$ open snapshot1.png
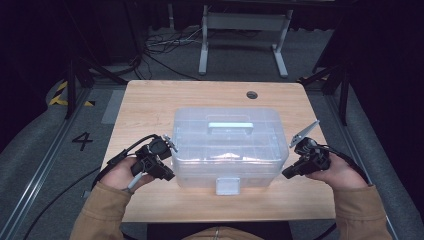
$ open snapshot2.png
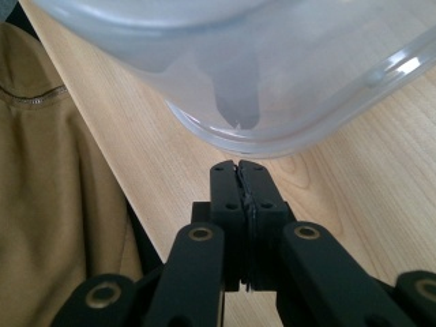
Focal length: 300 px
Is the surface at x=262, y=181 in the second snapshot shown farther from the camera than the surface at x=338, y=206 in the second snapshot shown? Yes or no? no
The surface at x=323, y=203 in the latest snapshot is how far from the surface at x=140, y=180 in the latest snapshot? 13.2 centimetres
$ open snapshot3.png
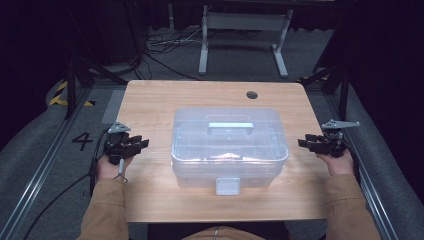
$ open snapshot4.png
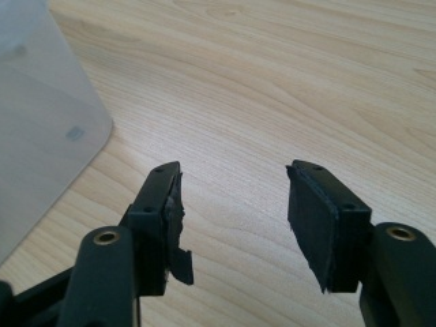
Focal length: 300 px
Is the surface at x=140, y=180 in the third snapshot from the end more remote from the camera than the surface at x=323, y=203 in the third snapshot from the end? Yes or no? yes
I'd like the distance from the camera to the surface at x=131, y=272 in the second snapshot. 28.3 centimetres
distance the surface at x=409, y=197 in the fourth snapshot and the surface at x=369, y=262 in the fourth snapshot 11.7 centimetres
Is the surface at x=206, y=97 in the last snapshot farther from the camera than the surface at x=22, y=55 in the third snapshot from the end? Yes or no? no
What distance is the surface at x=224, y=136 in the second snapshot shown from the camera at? 21.2 centimetres
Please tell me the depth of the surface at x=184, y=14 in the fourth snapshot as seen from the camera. 27.5 centimetres
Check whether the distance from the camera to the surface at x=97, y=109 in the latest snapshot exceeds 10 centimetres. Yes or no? yes
